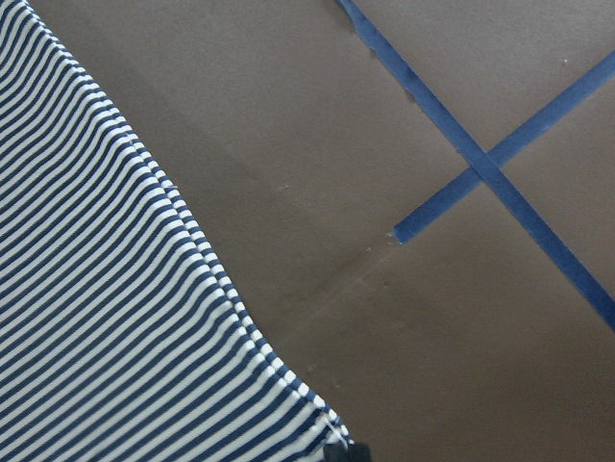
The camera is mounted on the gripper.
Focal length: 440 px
(1) Could you estimate how far the spot at pixel (328, 357) is from the camera? [millimetres] Leave out the unit.
Solution: 217
(2) How far is the spot at pixel (432, 185) away from the spot at pixel (533, 245)? [millimetres] Leave out the unit.
Solution: 58
(3) Guess how far the spot at pixel (45, 64) is from the lens. [millimetres] Leave out the unit.
Solution: 228
(4) Find the depth of the spot at pixel (432, 185). [millimetres] Leave out the unit.
Solution: 229
(5) What's the depth to the spot at pixel (533, 245)? [millimetres] Leave out the unit.
Solution: 223
